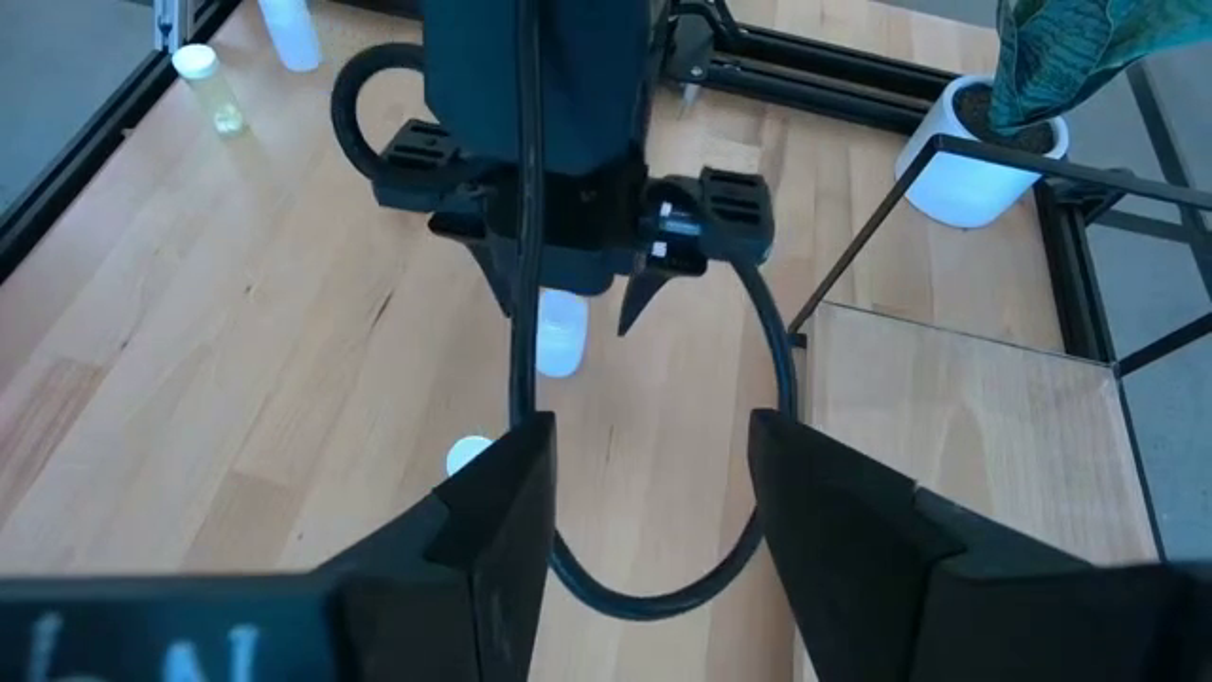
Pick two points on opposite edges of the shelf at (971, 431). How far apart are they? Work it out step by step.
True span ≈ 19.4 cm
Opposite edges: (809, 391), (1135, 473)
Apparent span = √((1135 - 809)² + (473 - 391)²) = 336 px
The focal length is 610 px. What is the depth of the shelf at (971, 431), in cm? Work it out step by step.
Depth = focal length × true span / apparent span = 610 × 19.4 / 336 = 35.2 cm
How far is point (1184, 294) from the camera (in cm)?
168.9
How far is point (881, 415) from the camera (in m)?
0.353
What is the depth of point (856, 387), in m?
0.361
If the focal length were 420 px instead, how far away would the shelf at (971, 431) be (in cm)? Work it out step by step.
Depth = focal length × true span / apparent span = 420 × 19.4 / 336 = 24.2 cm
